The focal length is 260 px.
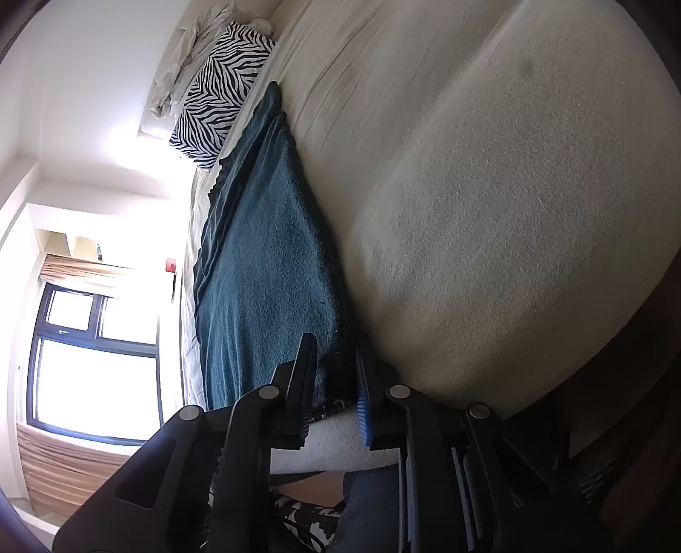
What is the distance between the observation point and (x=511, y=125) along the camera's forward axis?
0.244 feet

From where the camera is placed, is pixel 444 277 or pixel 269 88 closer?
pixel 444 277

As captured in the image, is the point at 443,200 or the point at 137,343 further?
the point at 137,343

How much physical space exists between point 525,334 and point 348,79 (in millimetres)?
226

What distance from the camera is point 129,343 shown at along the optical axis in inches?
83.42

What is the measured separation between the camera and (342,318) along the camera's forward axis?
0.131 m

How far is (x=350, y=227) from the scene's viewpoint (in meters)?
0.153

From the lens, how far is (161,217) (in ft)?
7.116

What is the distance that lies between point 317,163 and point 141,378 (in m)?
2.955

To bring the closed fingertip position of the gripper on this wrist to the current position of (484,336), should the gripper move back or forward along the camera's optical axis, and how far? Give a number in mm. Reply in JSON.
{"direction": "back", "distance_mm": 49}

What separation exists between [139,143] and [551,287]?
261.8cm

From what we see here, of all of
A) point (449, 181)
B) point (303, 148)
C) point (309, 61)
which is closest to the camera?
point (449, 181)

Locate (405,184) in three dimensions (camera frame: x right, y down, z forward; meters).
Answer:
(0.035, -0.044, 0.121)

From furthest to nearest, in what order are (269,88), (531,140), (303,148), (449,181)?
(269,88)
(303,148)
(449,181)
(531,140)

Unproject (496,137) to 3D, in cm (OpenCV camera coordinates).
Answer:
(6.6, -5.5, 8.1)

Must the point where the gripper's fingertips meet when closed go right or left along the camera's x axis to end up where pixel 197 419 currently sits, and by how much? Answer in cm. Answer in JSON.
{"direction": "left", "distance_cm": 4.0}

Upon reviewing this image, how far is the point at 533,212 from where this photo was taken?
0.227 feet

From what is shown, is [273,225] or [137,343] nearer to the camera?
[273,225]

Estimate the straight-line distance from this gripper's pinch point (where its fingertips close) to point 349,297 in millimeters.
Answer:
28

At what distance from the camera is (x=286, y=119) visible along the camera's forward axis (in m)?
0.283

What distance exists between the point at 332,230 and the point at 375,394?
114 millimetres

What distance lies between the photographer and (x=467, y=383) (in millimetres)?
82

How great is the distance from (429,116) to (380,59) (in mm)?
93

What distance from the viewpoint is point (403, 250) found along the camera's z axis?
11.8 centimetres

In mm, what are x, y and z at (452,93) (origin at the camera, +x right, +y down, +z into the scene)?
(59, -91, 99)

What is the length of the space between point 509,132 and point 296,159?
0.633 ft

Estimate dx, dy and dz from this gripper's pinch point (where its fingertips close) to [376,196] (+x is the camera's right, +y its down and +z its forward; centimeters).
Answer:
(2.2, -7.9, 0.9)
